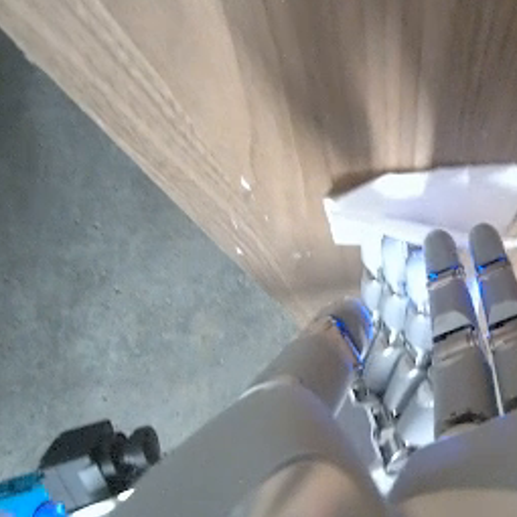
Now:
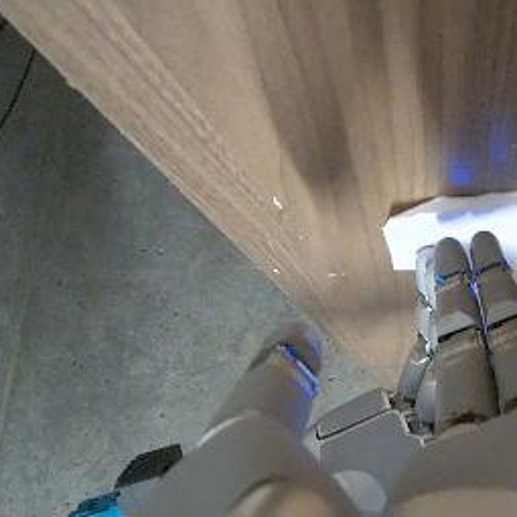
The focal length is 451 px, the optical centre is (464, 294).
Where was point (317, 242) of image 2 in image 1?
[284, 222]
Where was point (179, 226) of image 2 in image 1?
[117, 198]
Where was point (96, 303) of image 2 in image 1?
[23, 280]
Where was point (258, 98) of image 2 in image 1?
[233, 80]
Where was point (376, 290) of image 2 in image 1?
[341, 271]
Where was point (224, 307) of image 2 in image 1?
[170, 284]
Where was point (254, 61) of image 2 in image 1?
[231, 44]
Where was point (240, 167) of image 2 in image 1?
[208, 147]
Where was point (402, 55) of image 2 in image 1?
[382, 45]
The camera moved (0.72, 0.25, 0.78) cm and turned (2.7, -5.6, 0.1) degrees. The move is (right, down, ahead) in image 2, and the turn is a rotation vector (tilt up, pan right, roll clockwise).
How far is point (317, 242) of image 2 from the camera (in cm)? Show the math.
Match in image 1: (284, 222)
Lens distortion: small, but non-square pixels can throw off triangulation
Estimated depth ≈ 24.5 cm
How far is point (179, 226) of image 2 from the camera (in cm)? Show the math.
Match in image 1: (117, 198)
Lens distortion: small, but non-square pixels can throw off triangulation
Estimated depth ≈ 96.4 cm
